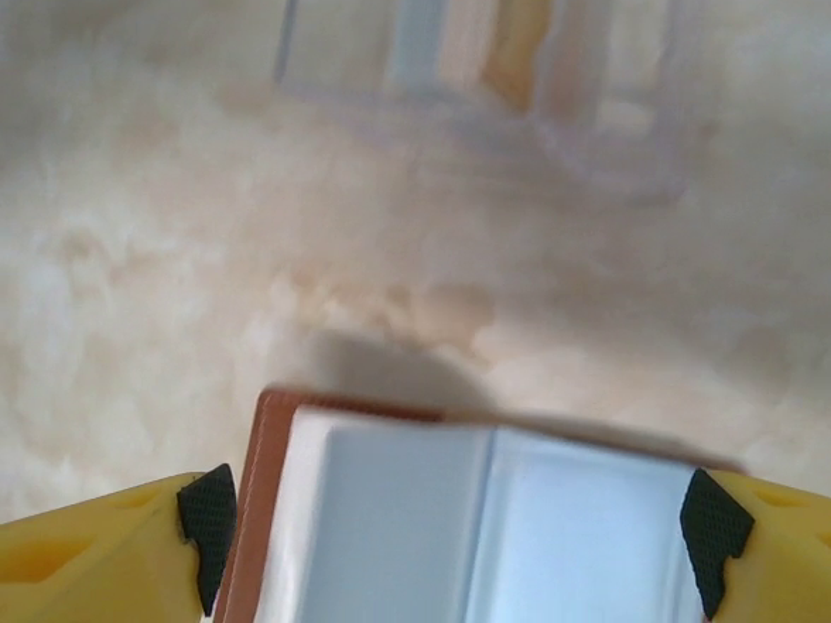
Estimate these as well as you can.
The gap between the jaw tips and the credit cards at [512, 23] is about 111mm.
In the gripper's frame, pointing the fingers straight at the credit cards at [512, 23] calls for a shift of 15mm to the right and 72mm up.
